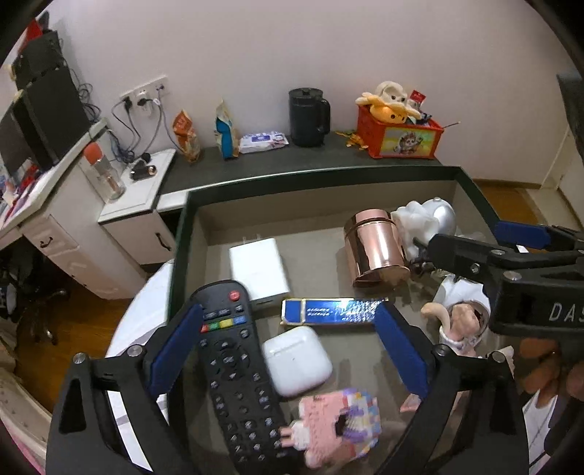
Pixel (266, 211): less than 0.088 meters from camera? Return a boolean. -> false
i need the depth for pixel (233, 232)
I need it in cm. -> It's about 20.9 centimeters away.
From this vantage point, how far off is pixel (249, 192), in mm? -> 186 millimeters, roughly.
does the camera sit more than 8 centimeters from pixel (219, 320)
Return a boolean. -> true
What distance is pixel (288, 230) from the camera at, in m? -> 0.211 meters from the camera.
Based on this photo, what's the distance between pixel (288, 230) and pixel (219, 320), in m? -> Estimated: 0.108 meters.
